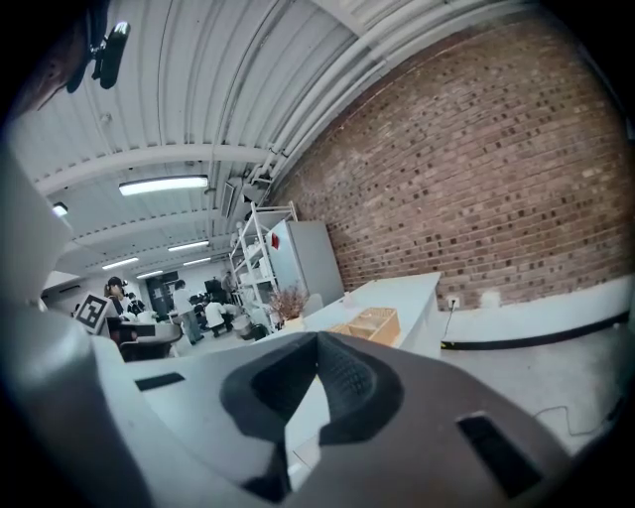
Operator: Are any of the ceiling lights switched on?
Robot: Yes, several are lit.
Operator: Depth order question: does pixel (x=396, y=241) come after pixel (x=233, y=166) going away from the camera? (Y/N)
Robot: N
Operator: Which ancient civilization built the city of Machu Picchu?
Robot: The Inca built Machu Picchu.
Operator: Which of these is closer to the viewer: pixel (x=428, y=175) or the box at pixel (x=369, y=321)?
Robot: the box at pixel (x=369, y=321)
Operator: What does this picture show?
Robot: A fisheye view past a gripper's dark jaws shows a workshop-like room with a white table, shelving, a few people in the background and a large wall on the right.
Operator: What margin of depth does pixel (x=282, y=176) have over pixel (x=305, y=133), in feet?
Robot: approximately 2.7 feet
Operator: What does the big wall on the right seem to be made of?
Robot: Brick
